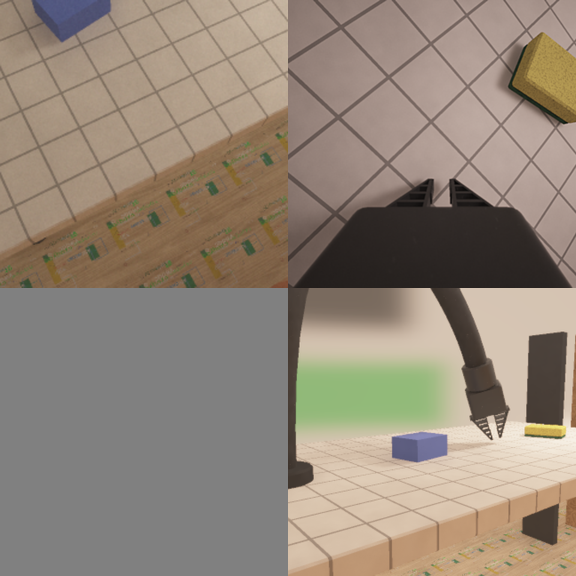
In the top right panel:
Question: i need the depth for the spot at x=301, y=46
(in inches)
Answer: 5.4in.

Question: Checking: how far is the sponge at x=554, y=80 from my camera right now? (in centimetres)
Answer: 15.5cm.

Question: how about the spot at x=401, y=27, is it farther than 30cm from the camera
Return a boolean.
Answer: False

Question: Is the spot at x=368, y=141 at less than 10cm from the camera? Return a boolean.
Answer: False

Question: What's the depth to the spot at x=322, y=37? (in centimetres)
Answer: 14.0cm.

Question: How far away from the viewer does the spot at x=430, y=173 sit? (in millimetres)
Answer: 151mm.

